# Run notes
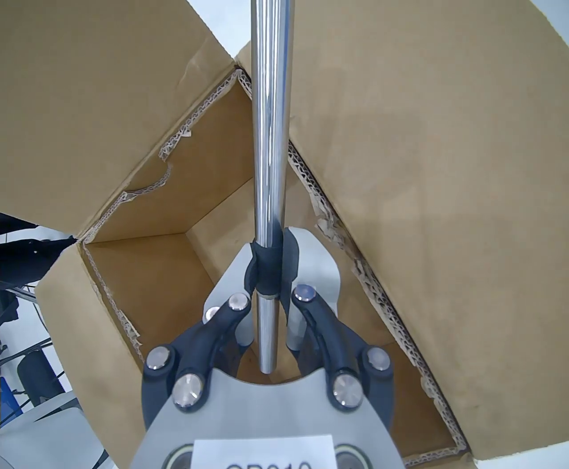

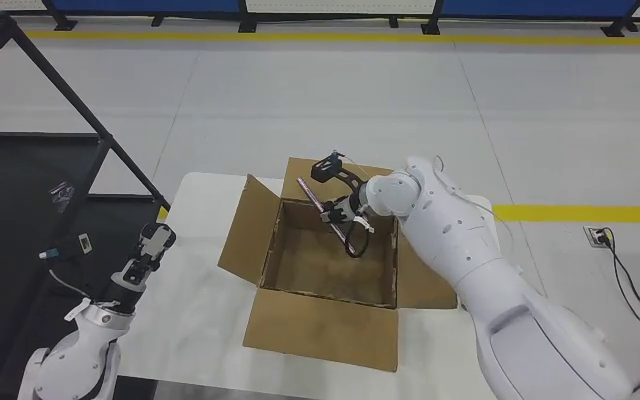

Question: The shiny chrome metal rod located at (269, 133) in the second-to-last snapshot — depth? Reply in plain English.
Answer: It's about 94 mm away.

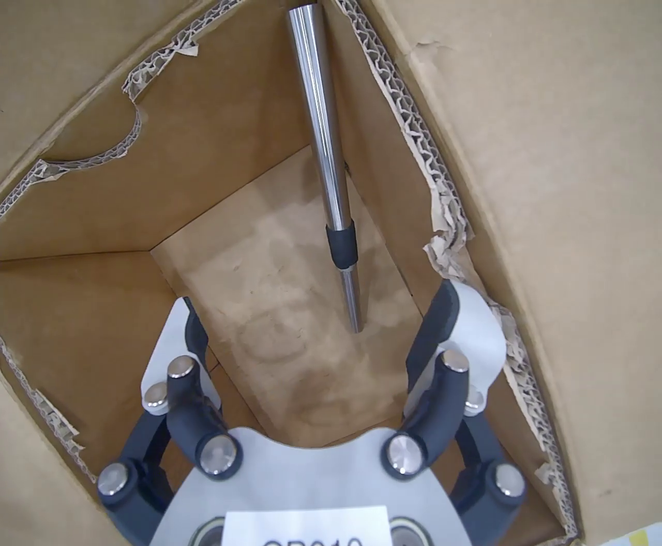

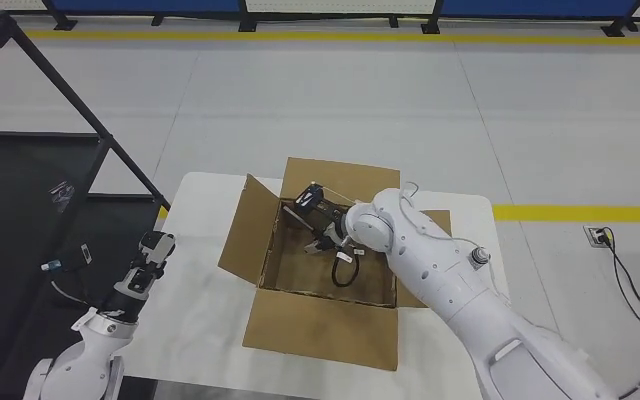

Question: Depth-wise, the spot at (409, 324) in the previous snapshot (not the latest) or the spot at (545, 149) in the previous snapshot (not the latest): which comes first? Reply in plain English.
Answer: The spot at (545, 149) in the previous snapshot (not the latest) is nearer the lens.

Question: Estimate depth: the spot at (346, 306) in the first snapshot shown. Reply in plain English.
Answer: Maybe 290 mm.

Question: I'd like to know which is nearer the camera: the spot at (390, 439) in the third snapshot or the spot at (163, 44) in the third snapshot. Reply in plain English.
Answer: The spot at (390, 439) in the third snapshot, it seems.

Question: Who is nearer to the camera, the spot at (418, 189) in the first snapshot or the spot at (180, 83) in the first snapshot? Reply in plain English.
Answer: It looks like the spot at (418, 189) in the first snapshot is nearer.

